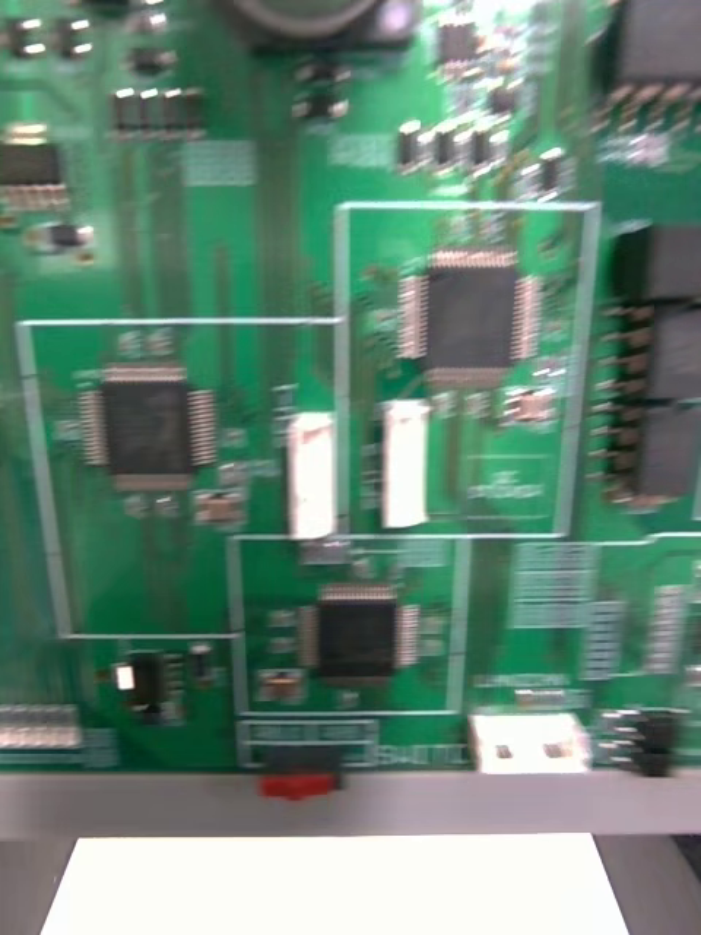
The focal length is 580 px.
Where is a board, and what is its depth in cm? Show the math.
Pixel: (397, 384)
Edge pixels: (350, 27), (350, 770)
Apparent size = 770 - 27 = 743 px
Actual size ~ 8.2 cm
Depth = focal length * actual size / apparent size = 580 * 8.2 / 743 = 6.4 cm
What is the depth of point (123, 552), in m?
0.065
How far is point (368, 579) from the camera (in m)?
0.066
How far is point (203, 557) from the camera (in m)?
0.066
